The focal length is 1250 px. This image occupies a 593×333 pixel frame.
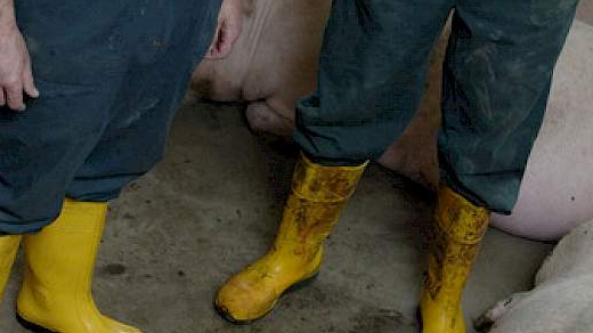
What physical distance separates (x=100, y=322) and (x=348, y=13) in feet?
3.01

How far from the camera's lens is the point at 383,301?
134 inches

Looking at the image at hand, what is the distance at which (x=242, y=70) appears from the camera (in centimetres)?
404

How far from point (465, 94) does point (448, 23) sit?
1.09 metres

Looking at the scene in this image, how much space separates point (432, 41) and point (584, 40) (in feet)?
3.65

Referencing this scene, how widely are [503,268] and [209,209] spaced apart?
2.90 ft

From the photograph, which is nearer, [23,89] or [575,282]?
[23,89]

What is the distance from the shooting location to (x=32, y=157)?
91.2 inches

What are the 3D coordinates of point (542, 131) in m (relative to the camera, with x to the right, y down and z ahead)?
(0.73, -0.10, 3.70)

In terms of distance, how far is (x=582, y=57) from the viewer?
3.77 meters

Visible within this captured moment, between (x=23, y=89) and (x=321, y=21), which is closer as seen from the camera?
(x=23, y=89)

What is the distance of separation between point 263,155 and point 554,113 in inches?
35.9

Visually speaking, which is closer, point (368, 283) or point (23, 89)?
point (23, 89)

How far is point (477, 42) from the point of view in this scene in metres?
2.76

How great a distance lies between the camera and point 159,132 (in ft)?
8.40

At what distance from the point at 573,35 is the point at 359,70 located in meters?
1.20

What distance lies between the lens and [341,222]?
3.72 m

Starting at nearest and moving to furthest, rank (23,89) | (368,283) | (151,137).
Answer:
(23,89) → (151,137) → (368,283)

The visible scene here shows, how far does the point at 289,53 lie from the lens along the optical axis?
4.01 meters

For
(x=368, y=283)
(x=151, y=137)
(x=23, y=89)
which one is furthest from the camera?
(x=368, y=283)

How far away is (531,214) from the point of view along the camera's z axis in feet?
12.2

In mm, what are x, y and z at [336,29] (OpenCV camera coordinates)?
(94, -319, 2904)

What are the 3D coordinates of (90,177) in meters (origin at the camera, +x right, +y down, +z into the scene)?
(-0.42, 0.02, 2.62)
